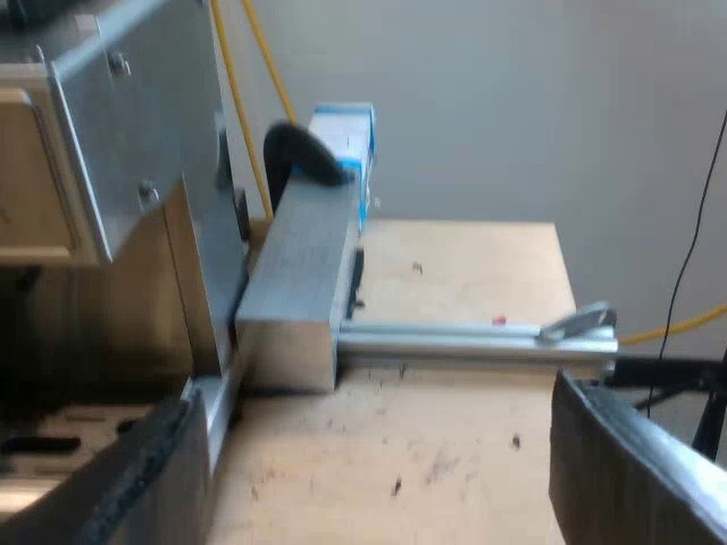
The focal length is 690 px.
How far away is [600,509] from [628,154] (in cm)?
132.1

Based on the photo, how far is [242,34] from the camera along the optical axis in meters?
1.20

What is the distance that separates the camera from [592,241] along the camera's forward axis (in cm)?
142.5

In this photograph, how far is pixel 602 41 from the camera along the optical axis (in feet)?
3.92

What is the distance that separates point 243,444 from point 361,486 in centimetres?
10.4

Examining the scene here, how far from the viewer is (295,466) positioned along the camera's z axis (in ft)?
1.74

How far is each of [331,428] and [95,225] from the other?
0.29 metres

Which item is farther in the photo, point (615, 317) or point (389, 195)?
point (389, 195)

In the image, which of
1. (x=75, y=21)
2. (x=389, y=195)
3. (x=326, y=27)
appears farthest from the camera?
(x=389, y=195)

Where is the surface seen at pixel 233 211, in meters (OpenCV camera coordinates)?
(-0.116, -0.060, 0.573)

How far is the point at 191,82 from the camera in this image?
46.4 centimetres

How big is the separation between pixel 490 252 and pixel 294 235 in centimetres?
23.7

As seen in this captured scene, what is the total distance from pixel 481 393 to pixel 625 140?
2.873ft

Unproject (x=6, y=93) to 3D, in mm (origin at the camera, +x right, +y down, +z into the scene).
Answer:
(-156, -81, 296)

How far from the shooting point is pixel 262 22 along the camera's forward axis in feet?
4.00

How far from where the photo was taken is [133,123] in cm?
36.8

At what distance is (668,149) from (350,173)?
2.588 feet

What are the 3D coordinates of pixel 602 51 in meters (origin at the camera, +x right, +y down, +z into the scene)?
(0.394, -0.402, 1.204)

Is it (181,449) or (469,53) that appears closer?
(181,449)

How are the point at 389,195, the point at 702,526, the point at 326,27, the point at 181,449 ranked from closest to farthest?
the point at 702,526 < the point at 181,449 < the point at 326,27 < the point at 389,195

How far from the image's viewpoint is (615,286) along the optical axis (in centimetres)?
148.6

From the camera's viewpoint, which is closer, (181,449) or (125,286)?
(181,449)

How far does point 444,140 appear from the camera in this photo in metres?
1.32
